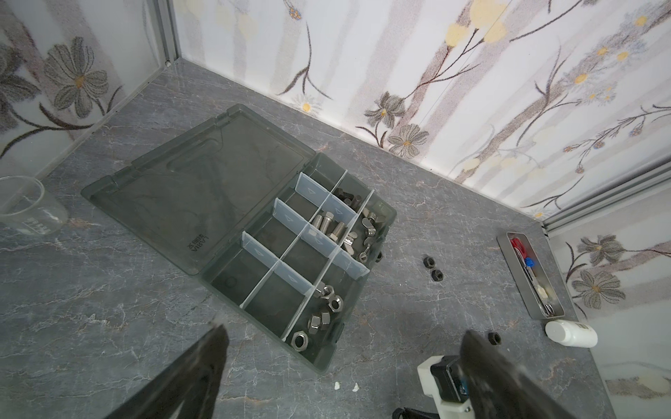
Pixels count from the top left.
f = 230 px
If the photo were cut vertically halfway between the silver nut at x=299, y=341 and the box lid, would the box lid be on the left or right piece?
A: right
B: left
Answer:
B: left
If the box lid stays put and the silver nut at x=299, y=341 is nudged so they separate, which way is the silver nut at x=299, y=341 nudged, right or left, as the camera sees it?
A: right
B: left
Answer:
A: right
